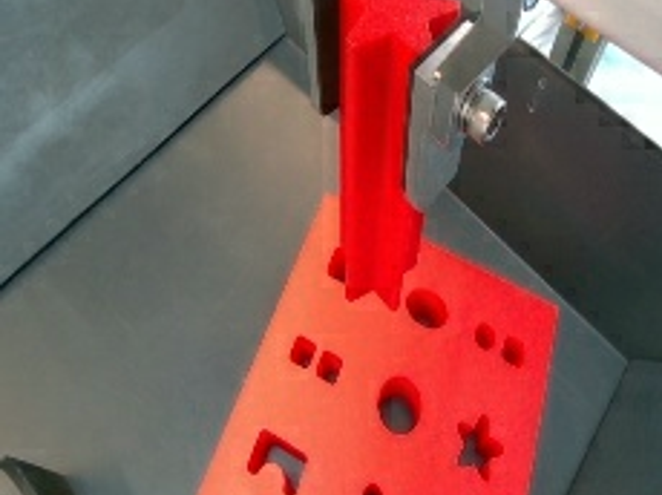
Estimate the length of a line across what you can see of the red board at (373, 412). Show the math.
Physical size ≈ 22.6 cm
Opposite edges: (256, 363), (527, 478)
Size in pixels = √((527 − 256)² + (478 − 363)²) = 294 px
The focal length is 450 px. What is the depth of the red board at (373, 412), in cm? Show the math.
Depth = focal length × physical size / size in pixels = 450 × 22.6 / 294 = 34.6 cm
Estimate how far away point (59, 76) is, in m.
0.46
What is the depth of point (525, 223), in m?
0.45
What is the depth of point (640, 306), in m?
0.40
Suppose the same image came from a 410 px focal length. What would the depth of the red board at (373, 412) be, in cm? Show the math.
Depth = focal length × physical size / size in pixels = 410 × 22.6 / 294 = 31.5 cm
